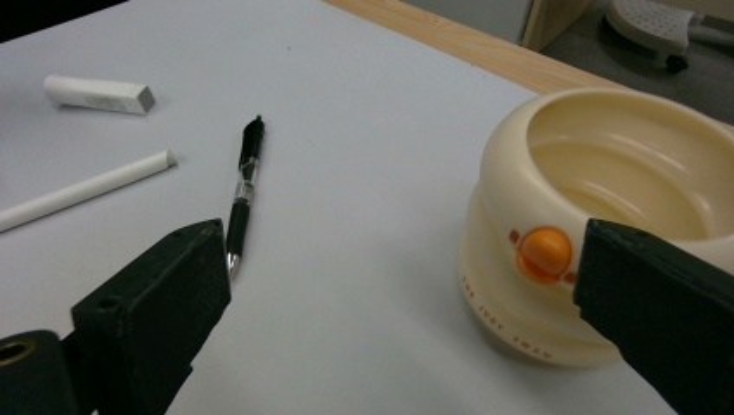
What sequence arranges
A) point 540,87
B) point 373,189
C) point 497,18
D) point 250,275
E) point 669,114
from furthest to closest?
point 497,18 → point 540,87 → point 373,189 → point 250,275 → point 669,114

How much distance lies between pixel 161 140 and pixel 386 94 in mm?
190

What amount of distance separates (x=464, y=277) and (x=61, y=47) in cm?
48.2

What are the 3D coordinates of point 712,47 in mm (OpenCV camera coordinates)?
(1354, -626, 1468)

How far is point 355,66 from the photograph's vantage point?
1.175 feet

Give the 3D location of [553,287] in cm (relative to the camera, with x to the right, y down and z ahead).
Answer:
(6.6, 2.8, 13.2)

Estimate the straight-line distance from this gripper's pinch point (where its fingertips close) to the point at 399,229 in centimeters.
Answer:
12.9

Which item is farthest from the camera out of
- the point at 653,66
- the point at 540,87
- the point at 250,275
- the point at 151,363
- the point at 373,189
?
the point at 653,66

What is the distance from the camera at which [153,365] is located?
0.207 ft

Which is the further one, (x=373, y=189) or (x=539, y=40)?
(x=539, y=40)

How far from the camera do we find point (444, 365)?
187mm

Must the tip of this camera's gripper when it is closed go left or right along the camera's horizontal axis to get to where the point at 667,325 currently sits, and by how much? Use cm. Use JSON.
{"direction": "right", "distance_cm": 4.6}

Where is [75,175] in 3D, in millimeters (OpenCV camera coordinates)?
(-218, -24, 280)

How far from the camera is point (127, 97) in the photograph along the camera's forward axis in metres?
0.308

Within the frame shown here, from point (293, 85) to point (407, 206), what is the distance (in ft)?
0.563

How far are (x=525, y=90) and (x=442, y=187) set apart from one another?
13.9 cm

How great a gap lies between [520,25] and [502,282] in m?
1.390

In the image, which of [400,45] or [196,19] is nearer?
[400,45]

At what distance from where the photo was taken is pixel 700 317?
0.063 meters

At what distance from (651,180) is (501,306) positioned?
9.4 cm

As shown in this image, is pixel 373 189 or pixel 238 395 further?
pixel 373 189

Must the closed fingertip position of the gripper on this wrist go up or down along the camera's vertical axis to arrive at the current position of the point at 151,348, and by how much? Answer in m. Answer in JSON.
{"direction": "down", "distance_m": 0.017}

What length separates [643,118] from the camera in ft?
0.561

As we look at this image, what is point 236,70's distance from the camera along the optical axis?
0.363 metres

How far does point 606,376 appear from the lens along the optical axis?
0.597 ft

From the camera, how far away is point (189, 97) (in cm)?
33.7

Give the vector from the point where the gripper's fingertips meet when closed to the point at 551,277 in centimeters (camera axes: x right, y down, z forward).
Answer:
(5.4, 1.7, 1.5)
